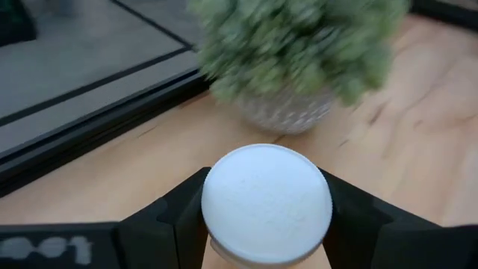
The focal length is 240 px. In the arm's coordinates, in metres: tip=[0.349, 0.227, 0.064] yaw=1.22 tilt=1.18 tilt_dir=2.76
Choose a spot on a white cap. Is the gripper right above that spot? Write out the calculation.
White cap: at (266, 202)
Spot straight below the gripper: (263, 179)
Error right in the picture ≈ -0.002 m
Error up in the picture ≈ -0.020 m
Picture right, in the arm's axes = (cos(yaw), sin(yaw)) = (cos(1.22), sin(1.22)) = (0.344, 0.939)
Picture up, in the arm's axes = (-sin(yaw), cos(yaw)) = (-0.939, 0.344)
Move = error right * picture right + error up * picture up = -0.002 * (0.344, 0.939) + (-0.020) * (-0.939, 0.344) = (0.018, -0.009) m
New position = tip + move = (0.349, 0.227) + (0.018, -0.009) = (0.367, 0.218) m
Distance to move = sqrt(0.018^2 + (-0.009)^2) = 0.02012 m
Lined up (within 0.02 m)? 0.02012 >= 0.02, so no
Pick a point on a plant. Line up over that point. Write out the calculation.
Plant: at (308, 44)
Spot straight below the gripper: (263, 179)
Error right in the picture ≈ 0.029 m
Error up in the picture ≈ 0.083 m
Picture right, in the arm's axes = (cos(yaw), sin(yaw)) = (cos(1.22), sin(1.22)) = (0.344, 0.939)
Picture up, in the arm's axes = (-sin(yaw), cos(yaw)) = (-0.939, 0.344)
Move = error right * picture right + error up * picture up = 0.029 * (0.344, 0.939) + 0.083 * (-0.939, 0.344) = (-0.068, 0.056) m
New position = tip + move = (0.349, 0.227) + (-0.068, 0.056) = (0.281, 0.283) m
Distance to move = sqrt((-0.068)^2 + 0.056^2) = 0.088 m
Already lined up (within 0.02 m)? 0.088 >= 0.02, so no
